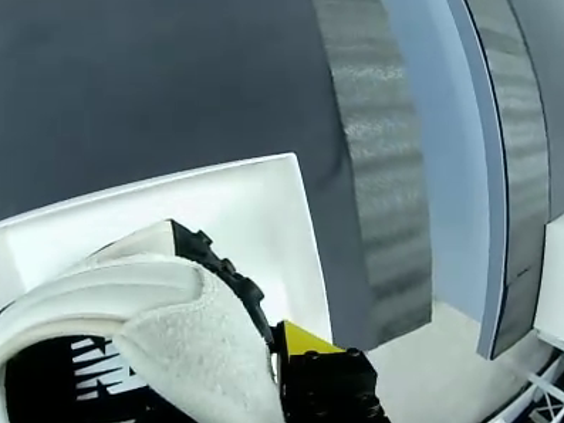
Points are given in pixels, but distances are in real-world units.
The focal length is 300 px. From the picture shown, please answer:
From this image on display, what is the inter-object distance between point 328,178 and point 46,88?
1.308 feet

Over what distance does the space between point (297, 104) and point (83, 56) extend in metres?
0.292

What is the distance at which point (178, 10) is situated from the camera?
1.014 feet

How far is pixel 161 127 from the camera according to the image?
325mm

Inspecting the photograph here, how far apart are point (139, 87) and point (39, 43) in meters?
0.190

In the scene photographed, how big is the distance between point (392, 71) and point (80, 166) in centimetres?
44.6

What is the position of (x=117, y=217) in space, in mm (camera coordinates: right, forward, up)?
(-197, 323, -8)

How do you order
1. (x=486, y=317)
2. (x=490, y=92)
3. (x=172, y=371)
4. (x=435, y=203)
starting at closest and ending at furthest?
(x=172, y=371), (x=490, y=92), (x=486, y=317), (x=435, y=203)

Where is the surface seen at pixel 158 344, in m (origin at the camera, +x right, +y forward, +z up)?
(-0.029, 0.063, -0.032)

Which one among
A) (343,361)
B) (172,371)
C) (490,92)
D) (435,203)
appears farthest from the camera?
(435,203)

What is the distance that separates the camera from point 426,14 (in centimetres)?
54.3

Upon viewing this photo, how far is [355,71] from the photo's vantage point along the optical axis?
0.373 metres

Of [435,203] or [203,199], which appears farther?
[435,203]

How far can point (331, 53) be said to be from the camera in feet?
1.188

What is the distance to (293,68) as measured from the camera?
353 millimetres

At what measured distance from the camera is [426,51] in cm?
59.5

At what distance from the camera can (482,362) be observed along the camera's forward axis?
1.717 m

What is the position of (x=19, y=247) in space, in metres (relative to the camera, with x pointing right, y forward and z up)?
(-0.355, 0.289, -0.051)

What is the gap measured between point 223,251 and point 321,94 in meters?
0.235

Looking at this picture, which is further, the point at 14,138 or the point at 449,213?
the point at 449,213

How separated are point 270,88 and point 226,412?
35.2 cm

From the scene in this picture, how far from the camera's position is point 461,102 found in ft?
1.815

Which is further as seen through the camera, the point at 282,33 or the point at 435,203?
the point at 435,203
